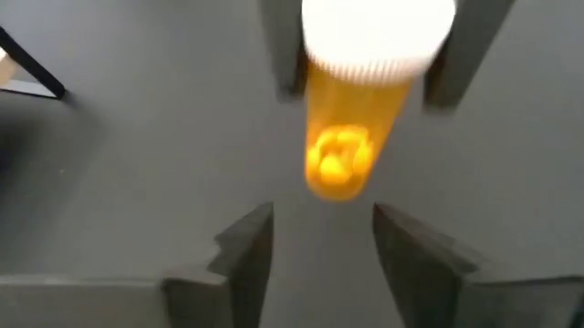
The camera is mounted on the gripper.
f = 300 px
Input: Starting from the current fingertip position, how should the arm move in the gripper frame to reach the orange white-capped medicine bottle at <374, 39>, in millimeters? A rough figure will do.
Output: 4 mm to the right, 59 mm up and 42 mm back
